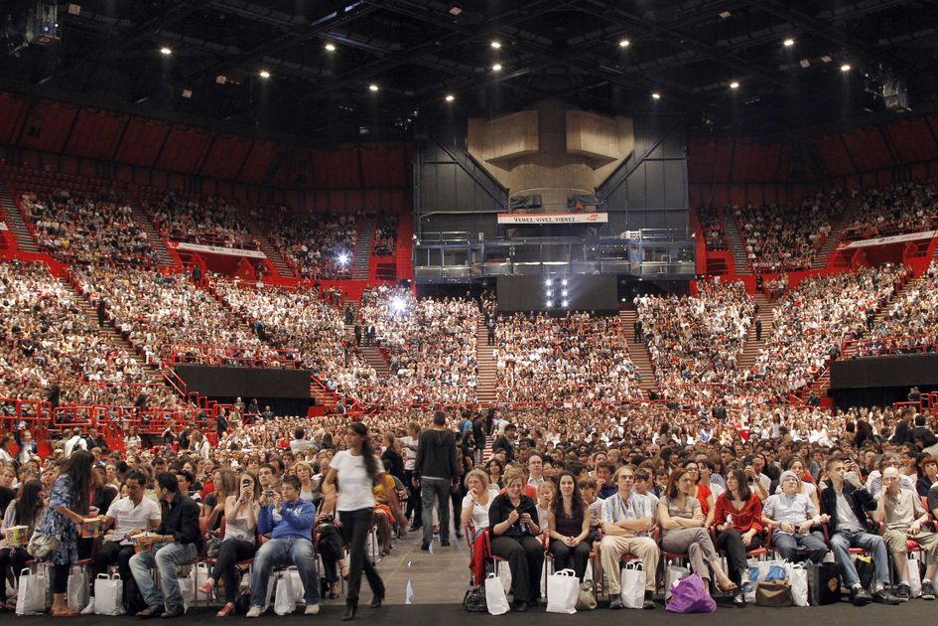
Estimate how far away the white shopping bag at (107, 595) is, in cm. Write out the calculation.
Endpoints: (108, 575), (108, 615)
Real size ≈ 37.8 cm
Size in pixels = 615 - 575 = 40 px
Focal length ≈ 1020 px
Distance from the camera = focal length × real size / size in pixels = 1020 × 37.8 / 40 = 963.9 cm
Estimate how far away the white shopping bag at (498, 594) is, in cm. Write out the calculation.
Endpoints: (489, 573), (502, 614)
Real size ≈ 39.4 cm
Size in pixels = √((502 - 489)² + (614 - 573)²) = 43 px
Distance from the camera = focal length × real size / size in pixels = 1020 × 39.4 / 43 = 934.6 cm
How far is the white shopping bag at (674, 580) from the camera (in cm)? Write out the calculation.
Endpoints: (688, 569), (665, 596)
Real size ≈ 34.5 cm
Size in pixels = √((688 - 665)² + (596 - 569)²) = 35 px
Distance from the camera = focal length × real size / size in pixels = 1020 × 34.5 / 35 = 1005.4 cm
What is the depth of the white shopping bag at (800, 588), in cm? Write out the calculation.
Endpoints: (797, 563), (799, 606)
Real size ≈ 40.1 cm
Size in pixels = √((799 - 797)² + (606 - 563)²) = 43 px
Distance from the camera = focal length × real size / size in pixels = 1020 × 40.1 / 43 = 951.2 cm
